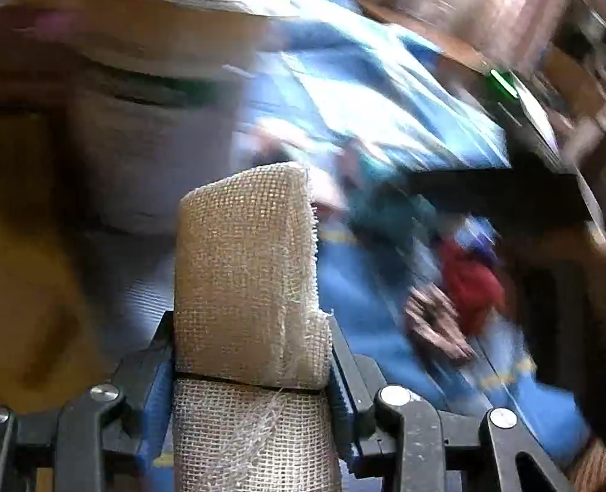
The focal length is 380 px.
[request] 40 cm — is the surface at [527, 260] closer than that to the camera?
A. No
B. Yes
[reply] B
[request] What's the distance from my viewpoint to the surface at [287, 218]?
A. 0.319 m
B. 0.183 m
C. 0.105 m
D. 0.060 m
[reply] C
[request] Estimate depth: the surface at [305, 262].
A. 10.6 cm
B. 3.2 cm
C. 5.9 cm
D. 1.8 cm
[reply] A
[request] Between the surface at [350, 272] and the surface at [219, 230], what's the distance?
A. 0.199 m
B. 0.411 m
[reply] A
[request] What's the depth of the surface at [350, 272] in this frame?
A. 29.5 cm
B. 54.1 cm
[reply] A
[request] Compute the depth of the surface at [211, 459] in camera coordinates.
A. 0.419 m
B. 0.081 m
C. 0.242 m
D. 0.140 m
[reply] B
